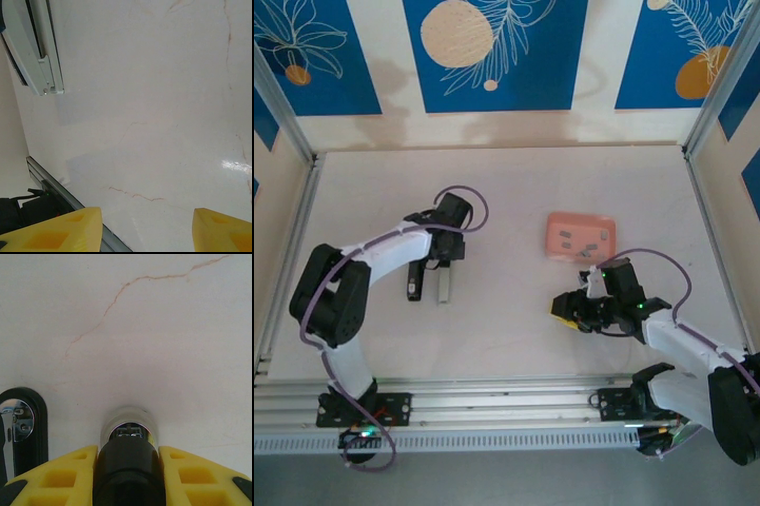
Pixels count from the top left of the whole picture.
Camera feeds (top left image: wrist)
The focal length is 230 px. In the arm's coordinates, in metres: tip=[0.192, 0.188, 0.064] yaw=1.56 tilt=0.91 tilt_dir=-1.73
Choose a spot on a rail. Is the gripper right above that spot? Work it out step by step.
Rail: at (54, 186)
Spot straight below the gripper: (224, 176)
Offset right in the picture: about -0.390 m
Offset up in the picture: about -0.199 m
Picture right, in the arm's axes = (cos(yaw), sin(yaw)) = (cos(1.56), sin(1.56)) = (0.011, 1.000)
Picture up, in the arm's axes = (-sin(yaw), cos(yaw)) = (-1.000, 0.011)
Move = offset right * picture right + offset up * picture up = -0.390 * (0.011, 1.000) + (-0.199) * (-1.000, 0.011) = (0.195, -0.392) m
Target = tip + move = (0.192, 0.188) + (0.195, -0.392) = (0.387, -0.204) m
Distance to move = sqrt(0.195^2 + (-0.392)^2) = 0.438 m
Lined up (within 0.02 m)? 0.438 >= 0.02, so no
